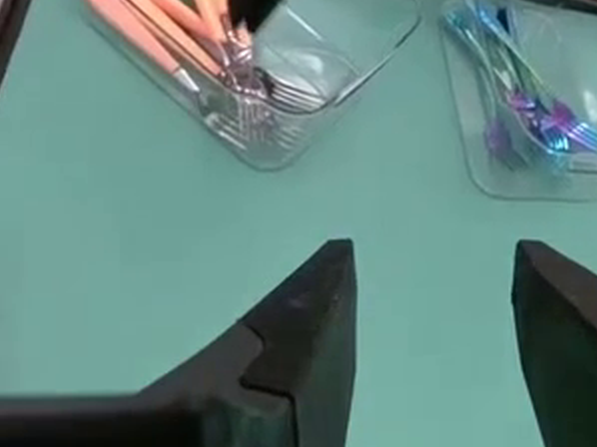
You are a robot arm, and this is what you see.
Measured point to point, the blue-teal forks at (522, 104) and pixel (424, 162) are 0.123 m apart.
The z-distance from the camera to pixel (290, 112) is 0.551 m.
The range from the camera to the blue-teal forks at (522, 104) is 0.599 m.
